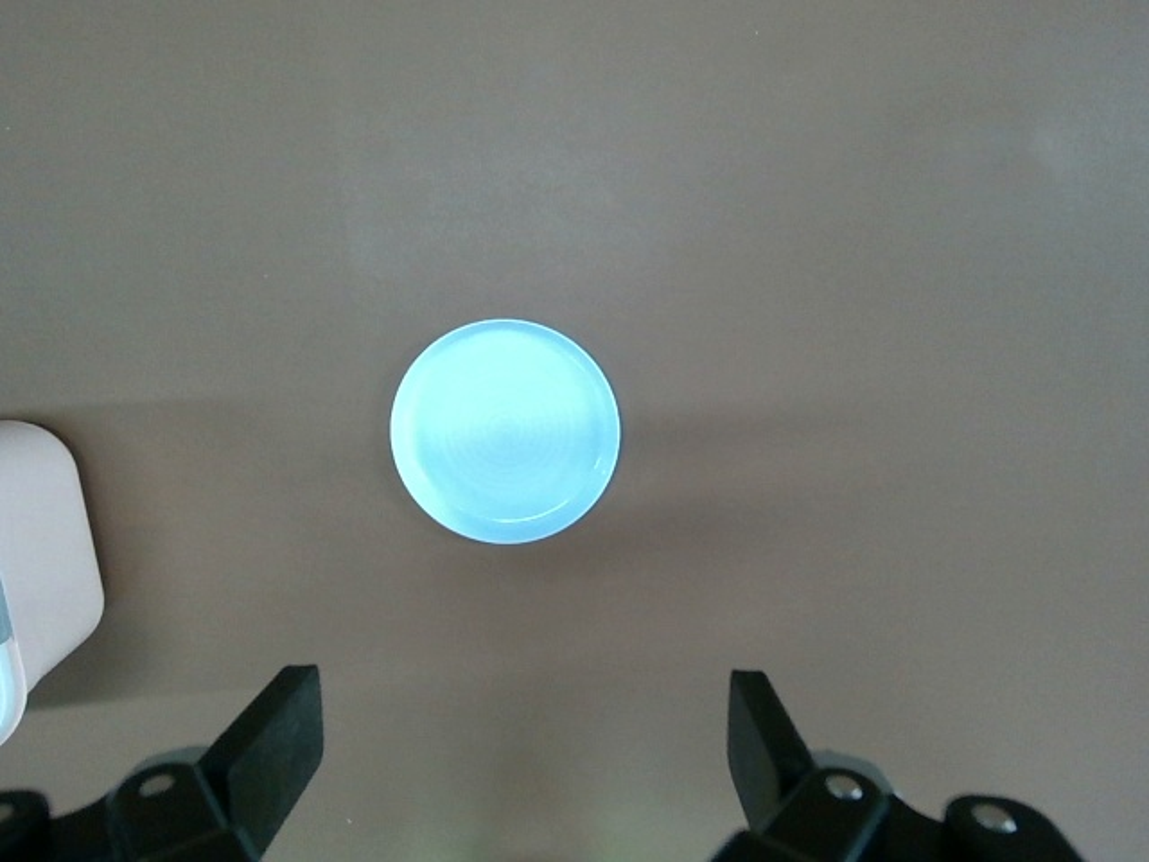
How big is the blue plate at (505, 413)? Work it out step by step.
Physical span ≈ 18.5 cm
Opposite edges: (392, 431), (620, 431)
Span in the image = 620 − 392 = 228 px
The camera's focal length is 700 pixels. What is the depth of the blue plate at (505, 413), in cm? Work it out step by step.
Depth = focal length × physical span / span in the image = 700 × 18.5 / 228 = 56.8 cm
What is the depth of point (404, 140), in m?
0.537
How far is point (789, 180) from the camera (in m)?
0.554
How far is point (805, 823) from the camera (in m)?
0.097
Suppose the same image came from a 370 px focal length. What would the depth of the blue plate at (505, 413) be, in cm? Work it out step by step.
Depth = focal length × physical span / span in the image = 370 × 18.5 / 228 = 30.0 cm
